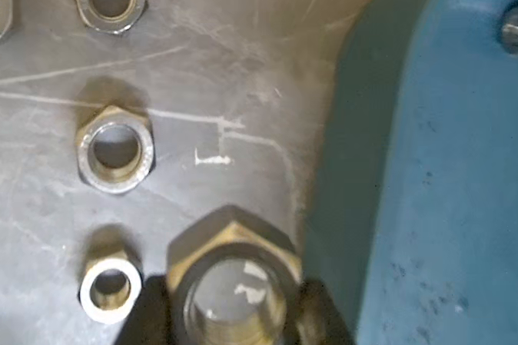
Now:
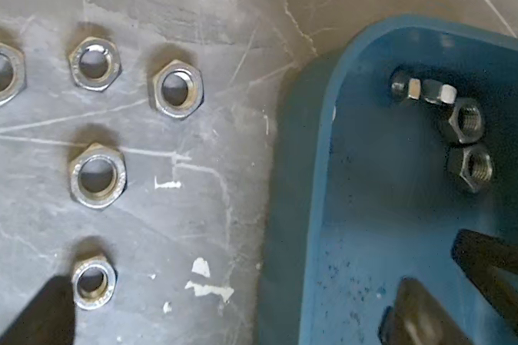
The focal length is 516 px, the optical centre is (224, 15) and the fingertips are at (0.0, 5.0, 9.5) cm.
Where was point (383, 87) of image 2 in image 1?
[490, 29]
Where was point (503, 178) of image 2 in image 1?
out of view
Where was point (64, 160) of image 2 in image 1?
[73, 125]
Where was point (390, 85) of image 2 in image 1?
[501, 27]
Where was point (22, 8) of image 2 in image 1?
out of view
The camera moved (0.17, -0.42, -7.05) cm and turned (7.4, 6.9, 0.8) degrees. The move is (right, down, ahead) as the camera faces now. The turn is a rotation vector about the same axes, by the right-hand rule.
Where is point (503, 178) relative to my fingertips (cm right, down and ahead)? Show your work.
In image 1: out of view, so can't triangulate
Estimated depth: about 29.5 cm
Right of the camera: about 16.0 cm
Down from the camera: about 8.7 cm
From the fingertips = (right, down, depth) - fingertips = (16.0, 8.7, 29.5) - (0.0, 5.0, 9.5) = (16.0, 3.7, 20.0) cm
If I closed now, would that point be between the fingertips? no
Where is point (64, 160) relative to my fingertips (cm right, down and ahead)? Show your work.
In image 1: (73, 125)
Lens distortion: small
With the camera's turn undone = (73, 125) rotated by (-7.4, -6.9, -0.8) degrees = (-3, 207)
Disparity in x = -3 - 64 = -67 px
Pixels from centre = -3 - 224 = -227 px
Depth = (focal length * move right - pixels from centre * move ahead) / disparity = (516 * 0.17 - (-227) * (-7.05)) / (-67) = (87.72 - 1600.35) / (-67) = -1512.63 / (-67) = 22.6 cm
Right of the camera: about -7.0 cm
Down from the camera: about 5.9 cm
From the fingertips = (right, down, depth) - fingertips = (-7.0, 5.9, 22.6) - (0.0, 5.0, 9.5) = (-7.0, 0.9, 13.1) cm
If I closed now, would that point be between the fingertips? no
